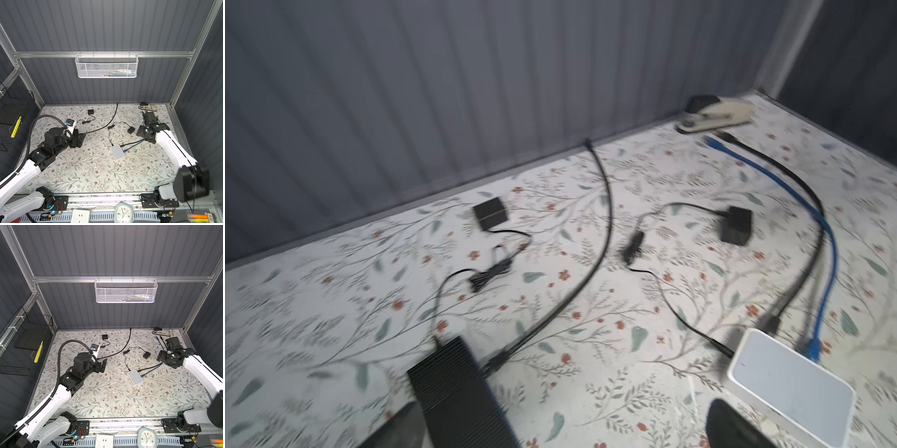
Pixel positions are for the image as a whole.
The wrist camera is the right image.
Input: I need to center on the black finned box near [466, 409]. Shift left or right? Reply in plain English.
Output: From the hand's current position, the black finned box near [466, 409] is to the left.
